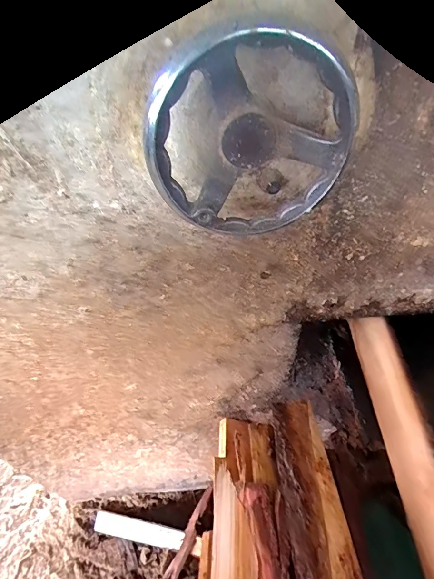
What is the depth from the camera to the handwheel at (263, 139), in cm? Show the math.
Opposite edges: (251, 17), (251, 234)
Actual span parallel to the image plane ~ 17.5 cm
Apparent span = 234 - 17 = 217 px
Focal length ~ 330 px
Distance from the camera = focal length * actual span / apparent span = 330 * 17.5 / 217 = 26.6 cm
